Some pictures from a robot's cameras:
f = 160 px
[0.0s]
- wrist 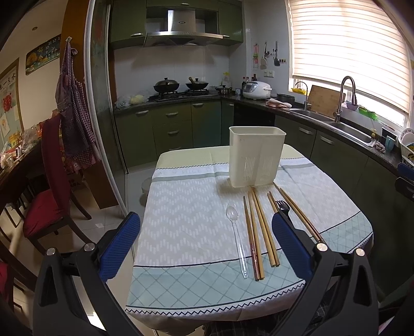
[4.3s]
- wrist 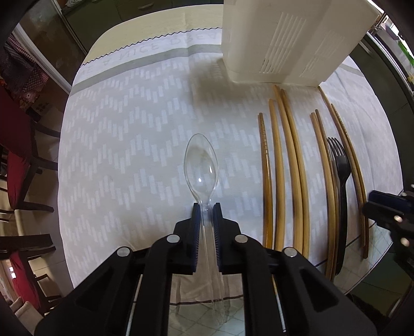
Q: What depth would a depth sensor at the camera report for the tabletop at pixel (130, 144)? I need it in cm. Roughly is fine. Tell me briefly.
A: Depth: 14 centimeters.
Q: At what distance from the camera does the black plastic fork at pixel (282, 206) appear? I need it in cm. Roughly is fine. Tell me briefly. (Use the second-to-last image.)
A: 36 centimeters, roughly.
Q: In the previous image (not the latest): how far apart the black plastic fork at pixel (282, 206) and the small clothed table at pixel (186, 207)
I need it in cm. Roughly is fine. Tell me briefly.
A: 24 centimeters or so.
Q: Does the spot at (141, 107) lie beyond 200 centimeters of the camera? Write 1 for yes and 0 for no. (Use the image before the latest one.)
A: 0
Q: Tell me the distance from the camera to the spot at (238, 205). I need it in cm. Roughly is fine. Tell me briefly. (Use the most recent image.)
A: Looks like 13 centimeters.
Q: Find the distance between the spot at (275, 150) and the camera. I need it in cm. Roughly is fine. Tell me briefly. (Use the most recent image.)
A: 14 centimeters from the camera.
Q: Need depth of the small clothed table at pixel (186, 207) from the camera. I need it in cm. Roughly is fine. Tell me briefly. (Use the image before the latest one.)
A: 38 centimeters.
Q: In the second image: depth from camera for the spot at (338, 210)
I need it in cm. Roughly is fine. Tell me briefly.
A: 13 centimeters.
